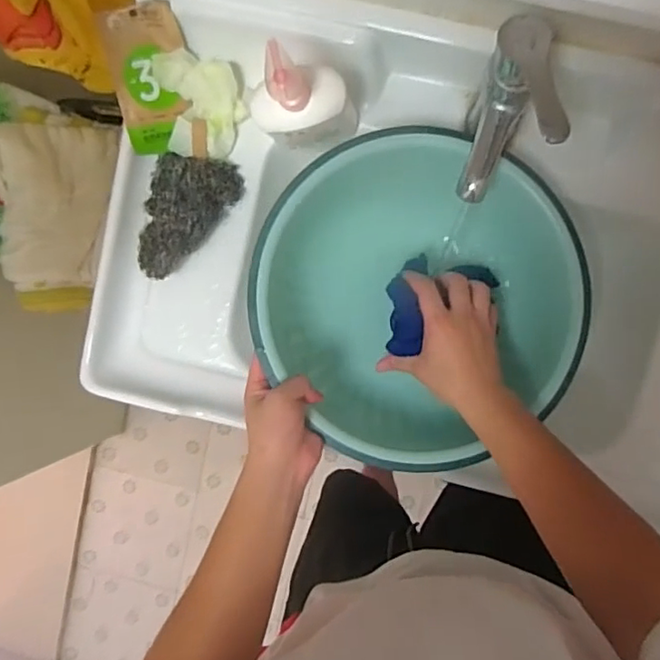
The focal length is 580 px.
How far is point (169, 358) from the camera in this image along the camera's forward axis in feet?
2.349

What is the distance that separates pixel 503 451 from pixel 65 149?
29.64 inches

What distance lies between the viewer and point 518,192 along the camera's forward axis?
24.17 inches

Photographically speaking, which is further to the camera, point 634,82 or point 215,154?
point 215,154

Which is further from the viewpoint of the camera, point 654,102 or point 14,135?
point 14,135

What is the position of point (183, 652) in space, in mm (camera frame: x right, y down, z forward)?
(-113, 248, 437)

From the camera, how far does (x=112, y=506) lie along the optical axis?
1.547m

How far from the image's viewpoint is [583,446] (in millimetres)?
717

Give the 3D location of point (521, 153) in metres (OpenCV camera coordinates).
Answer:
(0.221, -0.201, 0.675)

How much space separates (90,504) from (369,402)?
3.831 ft

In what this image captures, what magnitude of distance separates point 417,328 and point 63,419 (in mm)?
738

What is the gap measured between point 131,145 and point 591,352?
0.603 m

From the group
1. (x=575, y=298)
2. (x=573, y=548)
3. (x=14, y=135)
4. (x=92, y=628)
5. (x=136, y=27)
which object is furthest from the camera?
(x=92, y=628)

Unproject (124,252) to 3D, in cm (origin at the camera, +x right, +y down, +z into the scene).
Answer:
(-23.9, -8.9, 69.7)

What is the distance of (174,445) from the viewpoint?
1538 mm

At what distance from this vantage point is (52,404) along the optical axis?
3.361ft

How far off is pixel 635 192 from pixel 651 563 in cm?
42.5

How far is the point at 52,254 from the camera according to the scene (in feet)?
2.824

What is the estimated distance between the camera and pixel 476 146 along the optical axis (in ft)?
1.848

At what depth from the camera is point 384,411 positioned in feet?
2.194

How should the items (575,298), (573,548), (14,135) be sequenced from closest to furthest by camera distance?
(573,548) → (575,298) → (14,135)

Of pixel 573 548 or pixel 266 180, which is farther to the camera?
pixel 266 180

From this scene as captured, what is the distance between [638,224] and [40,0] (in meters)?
0.694
